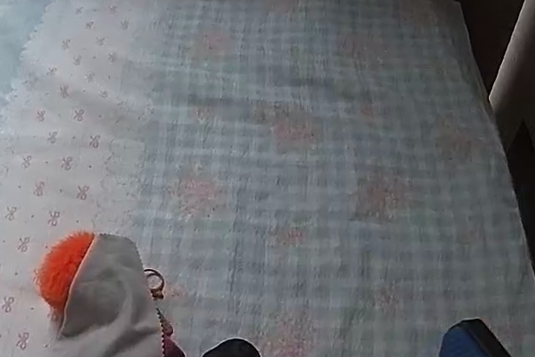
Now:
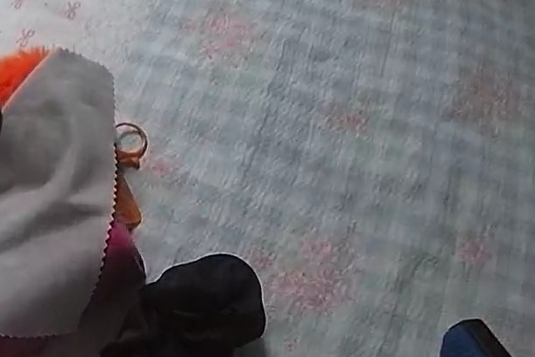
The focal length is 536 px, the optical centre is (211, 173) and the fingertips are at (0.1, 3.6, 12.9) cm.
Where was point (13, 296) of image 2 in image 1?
out of view
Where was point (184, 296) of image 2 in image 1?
out of view
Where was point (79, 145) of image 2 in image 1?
[131, 294]
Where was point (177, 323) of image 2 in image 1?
out of view
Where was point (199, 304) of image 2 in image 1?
out of view
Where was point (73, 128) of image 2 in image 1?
[125, 283]
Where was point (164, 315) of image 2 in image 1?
out of view
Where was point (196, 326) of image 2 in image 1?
out of view
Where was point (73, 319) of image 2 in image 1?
out of view
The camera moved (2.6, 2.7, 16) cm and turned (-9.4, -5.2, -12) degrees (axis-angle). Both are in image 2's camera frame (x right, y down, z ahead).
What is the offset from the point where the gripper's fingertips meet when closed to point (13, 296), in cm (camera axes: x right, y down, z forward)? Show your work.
In image 1: out of view, so can't triangulate
Depth by eye ≈ 22.0 cm
Right of the camera ≈ -8.7 cm
Down from the camera ≈ 5.4 cm
From the fingertips = (right, down, depth) − fingertips = (-8.7, 5.4, 22.0) − (0.1, 3.6, 12.9) = (-8.8, 1.8, 9.1) cm
Between the fingers? no
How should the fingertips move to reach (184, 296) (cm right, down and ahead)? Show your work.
In image 1: out of view, so can't triangulate
Depth by eye ≈ 22.2 cm
Right of the camera = (x − centre x) × depth ÷ focal length = (184 − 211) × 22.2 ÷ 536 = -1.1 cm
Down from the camera = (y − centre y) × depth ÷ focal length = (296 − 173) × 22.2 ÷ 536 = 5.1 cm
From the fingertips = (right, down, depth) − fingertips = (-1.1, 5.1, 22.2) − (0.1, 3.6, 12.9) = (-1.2, 1.5, 9.3) cm
Between the fingers? no
